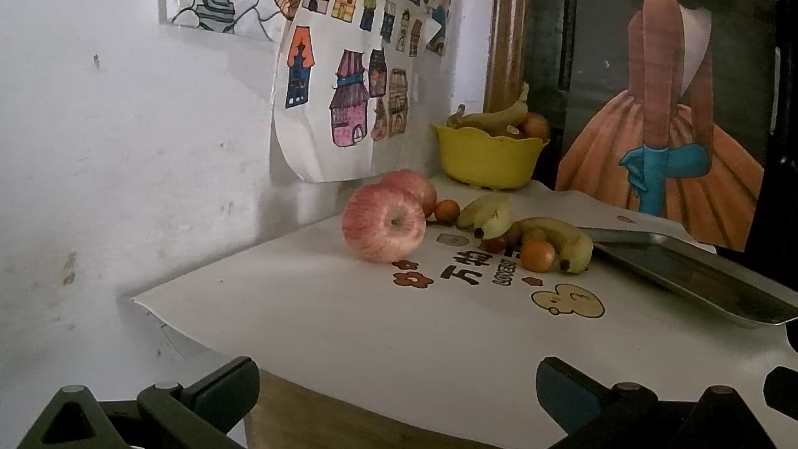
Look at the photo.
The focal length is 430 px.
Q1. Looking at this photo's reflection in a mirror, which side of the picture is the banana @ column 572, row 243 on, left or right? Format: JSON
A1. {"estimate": "left"}

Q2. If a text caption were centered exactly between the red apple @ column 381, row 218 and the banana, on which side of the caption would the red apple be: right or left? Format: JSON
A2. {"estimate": "left"}

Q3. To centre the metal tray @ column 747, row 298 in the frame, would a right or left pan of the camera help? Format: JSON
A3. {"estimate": "right"}

